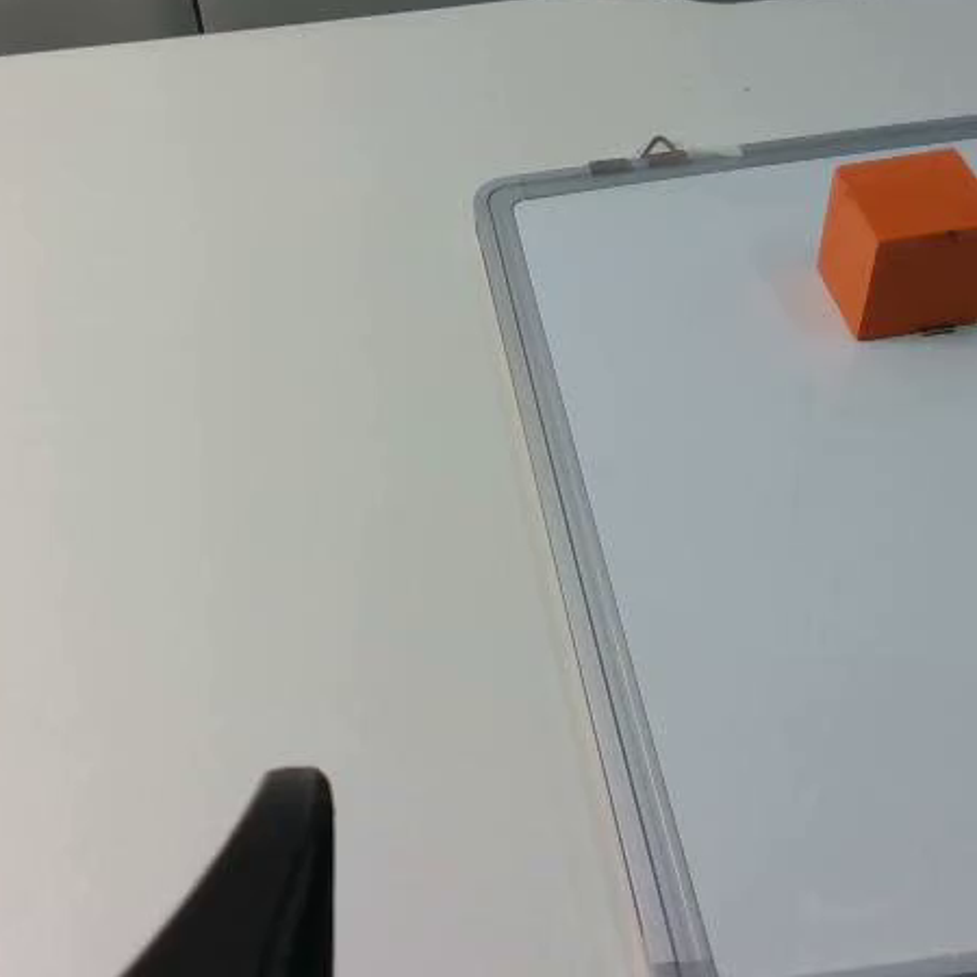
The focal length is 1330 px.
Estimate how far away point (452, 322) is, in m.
0.570
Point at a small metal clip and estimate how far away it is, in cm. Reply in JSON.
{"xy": [661, 153], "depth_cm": 63.6}
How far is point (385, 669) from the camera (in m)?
0.456
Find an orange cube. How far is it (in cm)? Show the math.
Location: (908, 246)
Edges: (898, 158), (925, 332)
Apparent span = sqrt((925 - 898)^2 + (332 - 158)^2) = 176 px
Physical span: about 6.9 cm
Depth = focal length * physical span / apparent span = 1330 * 6.9 / 176 = 52.1 cm
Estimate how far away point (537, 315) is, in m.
0.565
